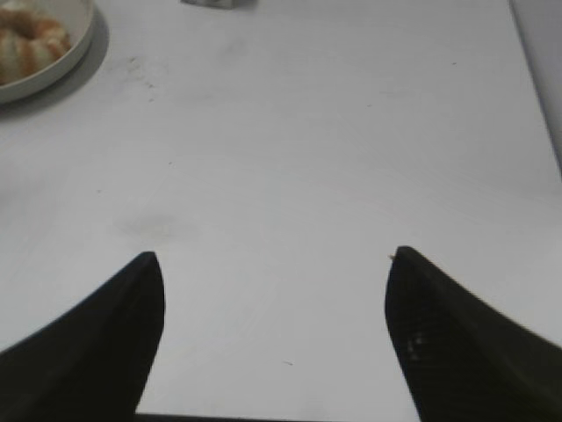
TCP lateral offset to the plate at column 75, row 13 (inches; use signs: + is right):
-7.7
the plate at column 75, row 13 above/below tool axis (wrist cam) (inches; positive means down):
-2.3
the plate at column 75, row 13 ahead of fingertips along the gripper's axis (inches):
14.7
